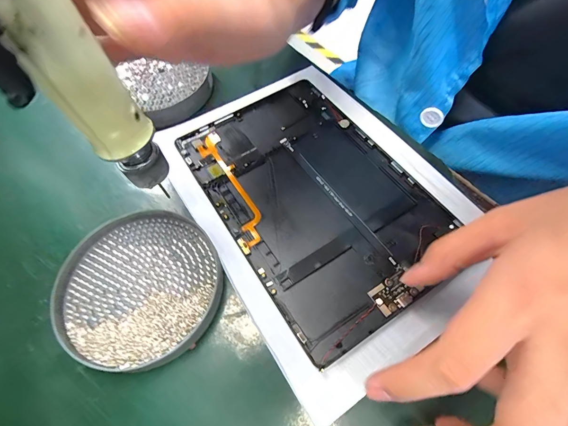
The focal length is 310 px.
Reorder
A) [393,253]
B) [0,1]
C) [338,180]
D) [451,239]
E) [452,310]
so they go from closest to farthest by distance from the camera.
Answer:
1. [0,1]
2. [451,239]
3. [452,310]
4. [393,253]
5. [338,180]

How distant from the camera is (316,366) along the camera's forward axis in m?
0.195

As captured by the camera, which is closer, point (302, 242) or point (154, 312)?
point (154, 312)

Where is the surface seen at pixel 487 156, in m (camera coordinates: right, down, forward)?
(0.174, -0.048, 0.266)

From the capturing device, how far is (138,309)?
8.42 inches

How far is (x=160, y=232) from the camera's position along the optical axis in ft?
0.810

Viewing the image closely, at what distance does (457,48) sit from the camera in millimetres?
247

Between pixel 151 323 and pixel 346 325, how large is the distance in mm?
135

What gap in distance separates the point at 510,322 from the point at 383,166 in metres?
0.176

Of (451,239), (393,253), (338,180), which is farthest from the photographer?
(338,180)

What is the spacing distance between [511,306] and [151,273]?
0.719 feet

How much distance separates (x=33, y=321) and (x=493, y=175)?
1.282 feet

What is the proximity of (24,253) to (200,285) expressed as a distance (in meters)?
0.158

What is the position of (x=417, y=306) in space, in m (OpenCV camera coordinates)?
(0.094, 0.066, 0.215)

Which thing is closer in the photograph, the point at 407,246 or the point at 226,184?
the point at 407,246

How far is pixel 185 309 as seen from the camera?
0.211 meters

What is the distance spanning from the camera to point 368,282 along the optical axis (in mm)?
225

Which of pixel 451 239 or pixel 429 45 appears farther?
pixel 429 45

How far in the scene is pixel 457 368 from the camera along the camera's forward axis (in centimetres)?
12.9

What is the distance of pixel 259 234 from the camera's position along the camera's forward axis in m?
0.248

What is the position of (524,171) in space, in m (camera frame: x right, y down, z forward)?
(0.193, -0.033, 0.250)

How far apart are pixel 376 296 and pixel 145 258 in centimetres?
17.6

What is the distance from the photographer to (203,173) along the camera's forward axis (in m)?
0.281
